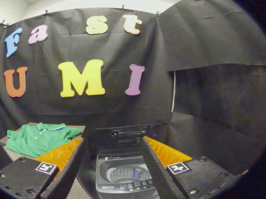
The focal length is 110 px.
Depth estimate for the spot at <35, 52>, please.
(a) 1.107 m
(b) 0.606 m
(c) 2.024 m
(b) 0.606 m
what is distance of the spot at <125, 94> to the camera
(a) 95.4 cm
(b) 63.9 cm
(a) 95.4 cm
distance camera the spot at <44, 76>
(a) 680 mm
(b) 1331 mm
(a) 680 mm
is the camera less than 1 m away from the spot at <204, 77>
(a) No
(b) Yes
(b) Yes
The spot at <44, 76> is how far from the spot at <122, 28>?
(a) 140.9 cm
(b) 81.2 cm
(b) 81.2 cm
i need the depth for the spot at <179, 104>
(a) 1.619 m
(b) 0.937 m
(b) 0.937 m
